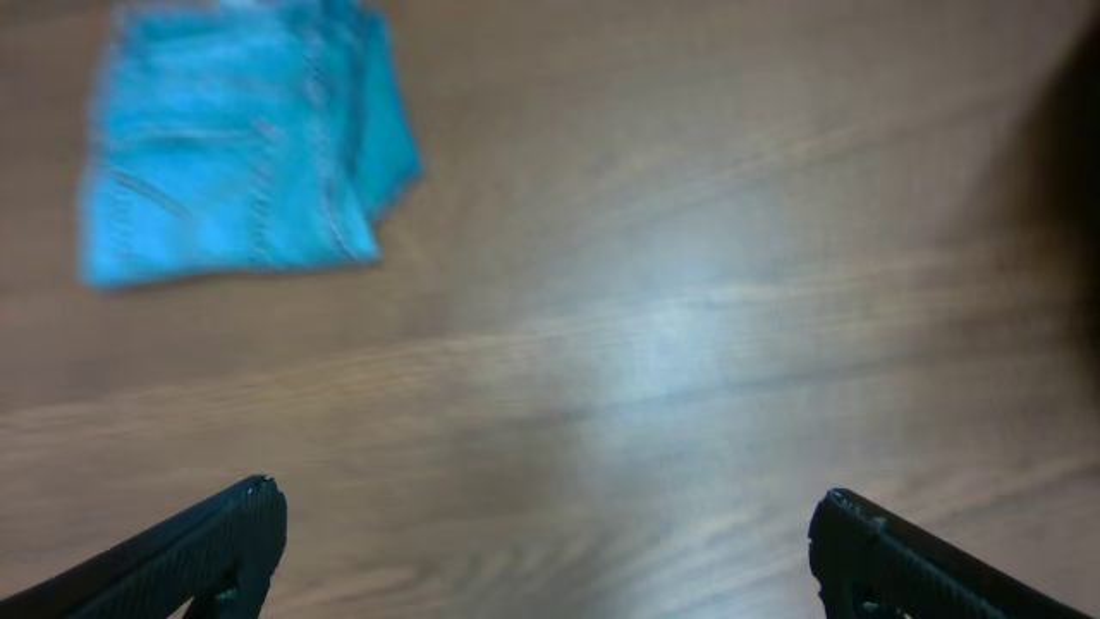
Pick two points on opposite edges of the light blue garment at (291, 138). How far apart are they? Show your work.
Real span ≈ 24.8 cm
Opposite edges: (93, 150), (409, 131)
Apparent span = √((409 − 93)² + (150 − 131)²) = 317 px
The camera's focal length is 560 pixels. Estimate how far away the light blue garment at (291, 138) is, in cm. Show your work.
Depth = focal length × real span ÷ apparent span = 560 × 24.8 ÷ 317 = 43.8 cm
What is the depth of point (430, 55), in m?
0.49
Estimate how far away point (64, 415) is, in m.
0.45
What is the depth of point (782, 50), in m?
0.47
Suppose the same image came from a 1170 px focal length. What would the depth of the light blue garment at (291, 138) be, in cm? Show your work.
Depth = focal length × real span ÷ apparent span = 1170 × 24.8 ÷ 317 = 91.5 cm
